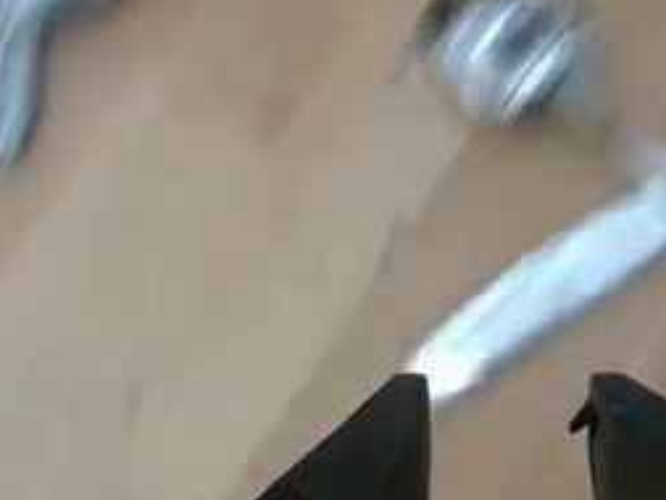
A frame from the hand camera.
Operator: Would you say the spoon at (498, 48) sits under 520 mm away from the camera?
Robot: yes
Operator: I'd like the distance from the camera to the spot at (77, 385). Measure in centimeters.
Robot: Its depth is about 24.7 cm.
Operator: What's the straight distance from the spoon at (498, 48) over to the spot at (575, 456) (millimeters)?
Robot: Around 112 mm, point to point.
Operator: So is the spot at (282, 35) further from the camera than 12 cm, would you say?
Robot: yes
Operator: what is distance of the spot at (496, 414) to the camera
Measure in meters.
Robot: It's 0.218 m away.
